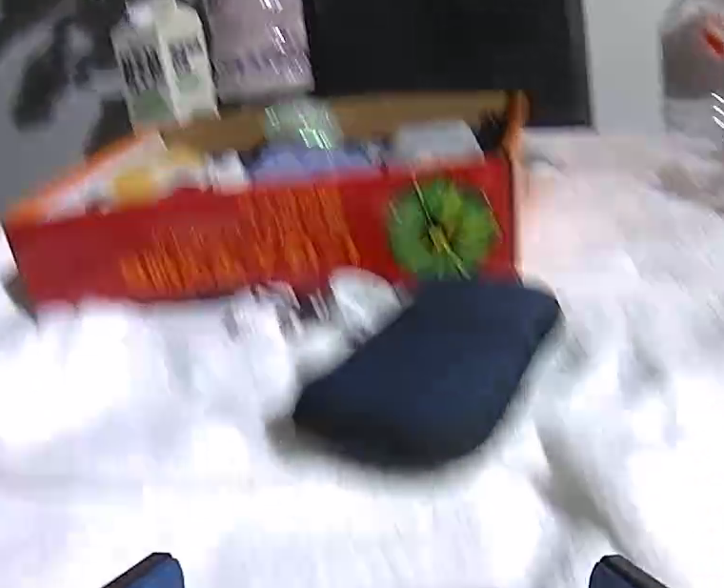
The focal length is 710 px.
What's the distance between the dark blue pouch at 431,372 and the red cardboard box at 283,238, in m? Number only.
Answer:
0.178
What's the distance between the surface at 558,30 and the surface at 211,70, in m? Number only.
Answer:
0.379
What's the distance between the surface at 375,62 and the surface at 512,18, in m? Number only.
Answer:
0.143
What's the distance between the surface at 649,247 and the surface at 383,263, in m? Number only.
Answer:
0.149
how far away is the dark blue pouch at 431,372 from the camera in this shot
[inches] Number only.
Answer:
9.1
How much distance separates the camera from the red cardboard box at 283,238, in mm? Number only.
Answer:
387
